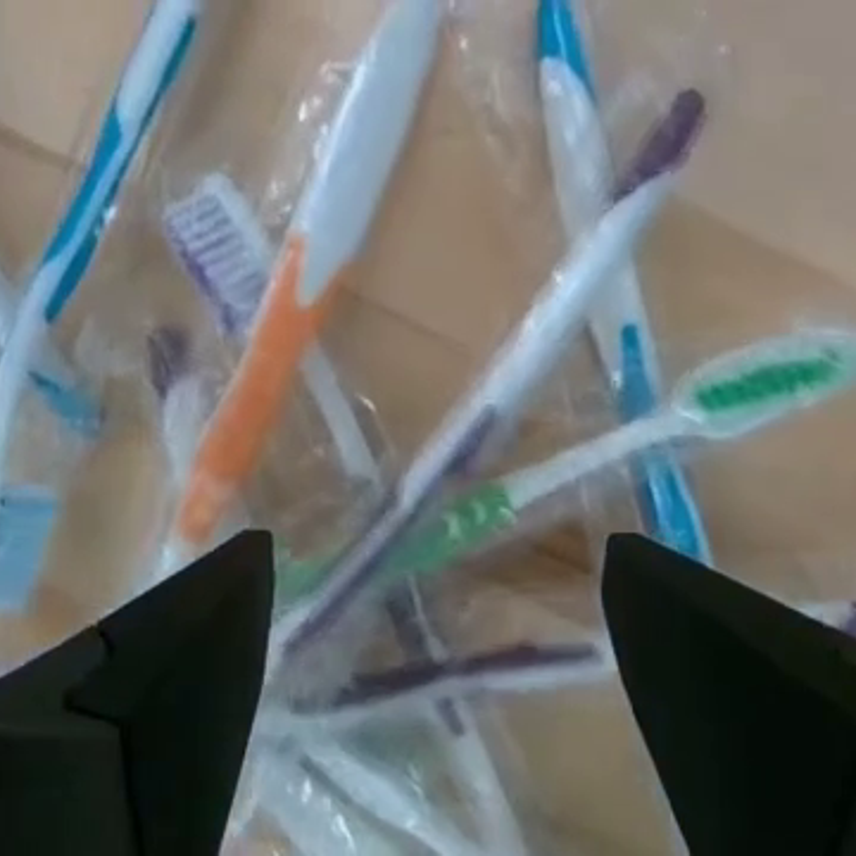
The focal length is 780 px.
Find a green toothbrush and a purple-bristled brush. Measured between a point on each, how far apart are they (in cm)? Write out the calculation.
Green toothbrush: at (785, 372), depth ≈ 14.1 cm
Purple-bristled brush: at (538, 343), depth ≈ 14.7 cm
Offset in the image plane ≈ 4.5 cm
Depth offset = 14.7 - 14.1 = 0.6 cm
Straight-line distance = √(offset in the image plane² + depth offset²) = √(4.5² + 0.6²) = 4.5 cm
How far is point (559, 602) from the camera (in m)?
0.166
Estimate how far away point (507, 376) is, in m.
0.150
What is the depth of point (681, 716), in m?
0.085
